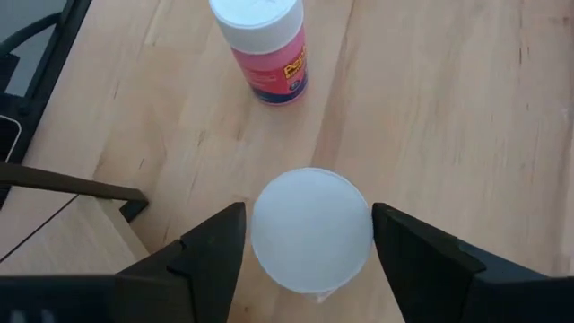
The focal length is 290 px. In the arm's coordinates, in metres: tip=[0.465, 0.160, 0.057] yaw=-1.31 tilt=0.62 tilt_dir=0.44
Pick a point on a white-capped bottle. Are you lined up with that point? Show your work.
White-capped bottle: at (312, 228)
Spot straight below the gripper: (312, 213)
Error right in the picture ≈ 0.001 m
Error up in the picture ≈ -0.005 m
Picture right, in the arm's axes = (cos(yaw), sin(yaw)) = (cos(-1.31), sin(-1.31)) = (0.258, -0.966)
Picture up, in the arm's axes = (-sin(yaw), cos(yaw)) = (0.966, 0.258)
Move = error right * picture right + error up * picture up = 0.001 * (0.258, -0.966) + (-0.005) * (0.966, 0.258) = (-0.005, -0.002) m
Goal = tip + move = (0.465, 0.160) + (-0.005, -0.002) = (0.460, 0.158) m
Distance to move = sqrt((-0.005)^2 + (-0.002)^2) = 0.005 m
Lined up (within 0.02 m)? 0.005 < 0.02, so yes
